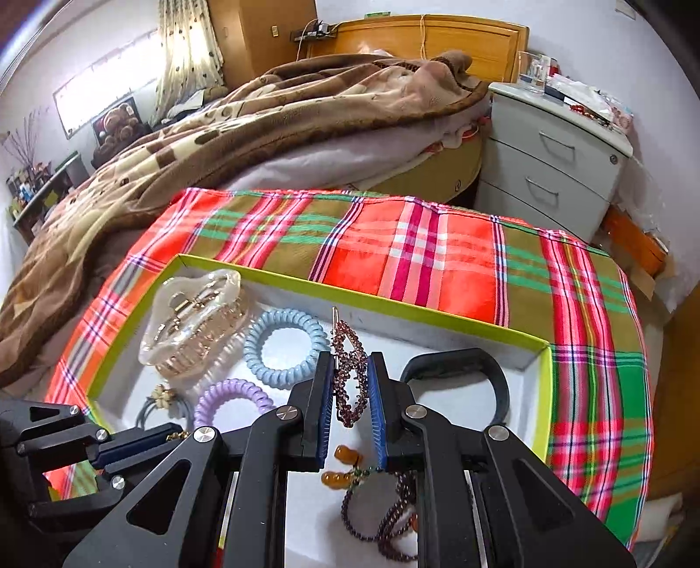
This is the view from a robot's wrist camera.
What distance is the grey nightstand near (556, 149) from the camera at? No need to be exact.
about 44 centimeters
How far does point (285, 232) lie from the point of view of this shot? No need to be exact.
about 23 centimeters
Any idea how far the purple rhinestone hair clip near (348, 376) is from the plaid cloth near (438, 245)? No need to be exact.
about 13 centimeters
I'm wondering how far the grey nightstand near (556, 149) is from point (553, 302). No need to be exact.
about 58 centimeters
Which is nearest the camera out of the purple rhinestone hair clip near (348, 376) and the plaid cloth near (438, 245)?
the purple rhinestone hair clip
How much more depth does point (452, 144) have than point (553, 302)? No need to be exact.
about 43 centimeters
